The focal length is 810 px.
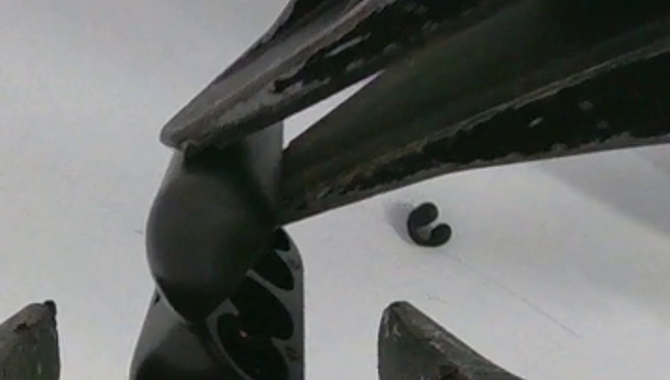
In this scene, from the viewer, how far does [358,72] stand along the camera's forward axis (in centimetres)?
11.7

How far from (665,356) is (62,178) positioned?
36.9 cm

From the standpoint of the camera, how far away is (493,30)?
114 mm

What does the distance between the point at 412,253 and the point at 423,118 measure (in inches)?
14.34

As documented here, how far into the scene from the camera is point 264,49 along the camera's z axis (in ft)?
0.444

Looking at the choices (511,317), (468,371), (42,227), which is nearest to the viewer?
(468,371)

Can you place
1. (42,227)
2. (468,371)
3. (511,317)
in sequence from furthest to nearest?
1. (511,317)
2. (42,227)
3. (468,371)

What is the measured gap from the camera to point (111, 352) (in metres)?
0.394

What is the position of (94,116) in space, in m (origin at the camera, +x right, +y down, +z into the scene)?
(-0.136, -0.041, 0.443)

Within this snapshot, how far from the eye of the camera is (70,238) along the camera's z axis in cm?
41.1

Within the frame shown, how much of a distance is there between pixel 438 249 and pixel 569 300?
8.6 cm

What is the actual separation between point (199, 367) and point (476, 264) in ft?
1.250

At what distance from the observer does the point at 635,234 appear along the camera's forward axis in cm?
53.6

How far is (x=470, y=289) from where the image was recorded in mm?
479

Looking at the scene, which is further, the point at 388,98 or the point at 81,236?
the point at 81,236

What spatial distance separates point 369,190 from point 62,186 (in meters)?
0.332

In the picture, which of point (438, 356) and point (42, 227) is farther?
point (42, 227)

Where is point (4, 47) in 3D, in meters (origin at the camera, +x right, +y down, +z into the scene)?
(-0.189, -0.082, 0.443)

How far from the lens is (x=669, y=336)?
0.514m

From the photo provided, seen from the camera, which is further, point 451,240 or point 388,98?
point 451,240

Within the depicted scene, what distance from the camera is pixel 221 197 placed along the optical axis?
0.122 metres

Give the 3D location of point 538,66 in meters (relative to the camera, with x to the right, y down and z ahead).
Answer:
(0.026, -0.016, 0.109)

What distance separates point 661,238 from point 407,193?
17.4cm
